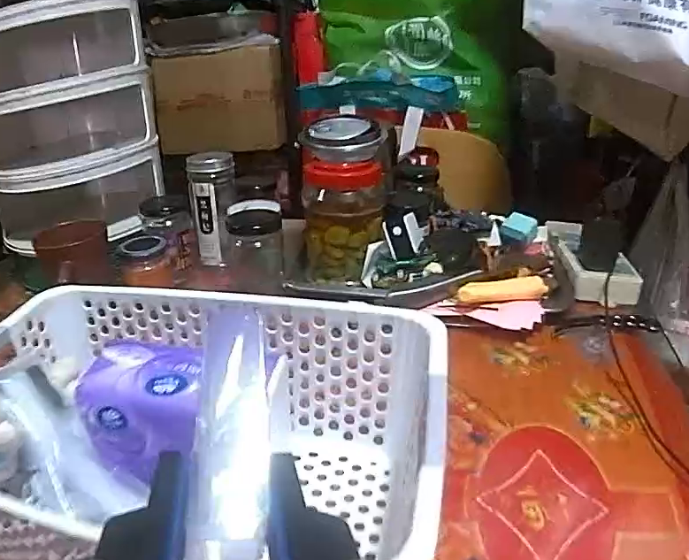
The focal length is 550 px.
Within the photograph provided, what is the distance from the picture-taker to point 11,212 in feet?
2.015

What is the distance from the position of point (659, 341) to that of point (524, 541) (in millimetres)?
345

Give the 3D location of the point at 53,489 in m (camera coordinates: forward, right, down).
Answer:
(0.280, -0.175, 0.129)

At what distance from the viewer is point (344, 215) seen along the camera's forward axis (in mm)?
601

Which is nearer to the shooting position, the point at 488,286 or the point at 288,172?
the point at 488,286

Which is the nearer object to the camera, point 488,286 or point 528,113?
point 488,286

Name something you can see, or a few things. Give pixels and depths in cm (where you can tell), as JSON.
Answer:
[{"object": "clear plastic bag", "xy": [239, 419]}, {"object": "purple tissue pack", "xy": [133, 402], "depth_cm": 29.5}]

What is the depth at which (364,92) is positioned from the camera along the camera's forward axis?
3.373ft

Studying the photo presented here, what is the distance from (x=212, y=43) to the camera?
3.045 feet

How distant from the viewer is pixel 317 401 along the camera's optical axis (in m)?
0.393

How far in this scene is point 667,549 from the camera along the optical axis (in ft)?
1.022

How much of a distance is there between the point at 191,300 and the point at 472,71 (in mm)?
831

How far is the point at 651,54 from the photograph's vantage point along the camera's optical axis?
1.732 feet

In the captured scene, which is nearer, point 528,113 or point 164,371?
point 164,371

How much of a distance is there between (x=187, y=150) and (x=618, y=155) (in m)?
0.855

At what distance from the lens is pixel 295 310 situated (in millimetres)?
367

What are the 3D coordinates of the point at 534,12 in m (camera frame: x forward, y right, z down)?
(0.598, 0.254, -0.333)

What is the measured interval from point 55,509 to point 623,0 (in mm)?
737
